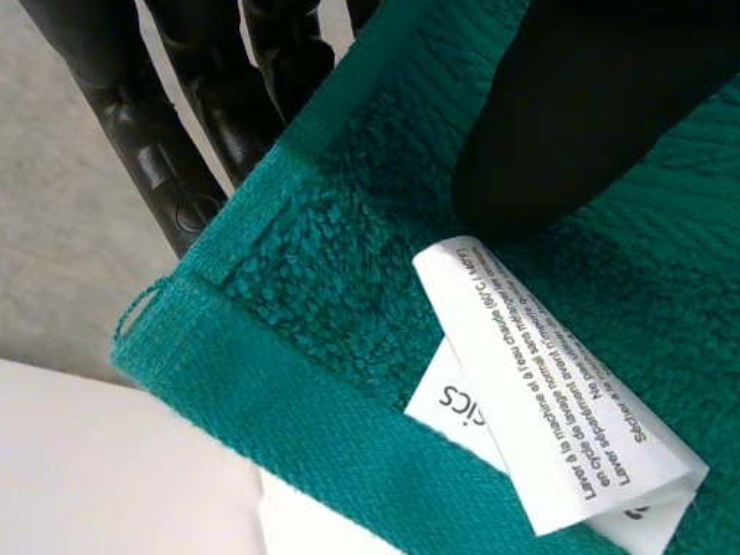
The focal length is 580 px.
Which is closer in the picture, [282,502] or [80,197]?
[282,502]

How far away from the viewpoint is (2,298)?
1.705ft

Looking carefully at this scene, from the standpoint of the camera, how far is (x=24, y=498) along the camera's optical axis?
377 mm

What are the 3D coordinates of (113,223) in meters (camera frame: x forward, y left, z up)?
(0.530, 0.238, 0.050)

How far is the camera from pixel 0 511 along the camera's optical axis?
358 millimetres

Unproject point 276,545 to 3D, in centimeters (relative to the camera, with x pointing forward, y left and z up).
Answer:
(40.5, 6.5, -18.8)

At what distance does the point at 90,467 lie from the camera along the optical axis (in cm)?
43.3

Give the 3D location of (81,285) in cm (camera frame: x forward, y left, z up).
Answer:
(53.8, 27.2, -0.8)

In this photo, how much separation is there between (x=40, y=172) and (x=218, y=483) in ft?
1.020

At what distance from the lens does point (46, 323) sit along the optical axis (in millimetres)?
539

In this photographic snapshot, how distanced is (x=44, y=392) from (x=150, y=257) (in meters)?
0.149

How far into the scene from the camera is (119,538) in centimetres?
37.9

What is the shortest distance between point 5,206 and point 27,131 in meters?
0.069

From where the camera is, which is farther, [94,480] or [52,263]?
[52,263]

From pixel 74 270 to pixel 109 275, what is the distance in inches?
1.21

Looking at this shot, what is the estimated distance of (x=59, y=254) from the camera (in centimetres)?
52.4

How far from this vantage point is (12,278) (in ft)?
1.698

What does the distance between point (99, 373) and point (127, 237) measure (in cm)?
14.2

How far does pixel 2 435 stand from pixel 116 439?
3.35 inches

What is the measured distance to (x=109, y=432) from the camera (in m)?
0.485

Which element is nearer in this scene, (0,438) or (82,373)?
(0,438)
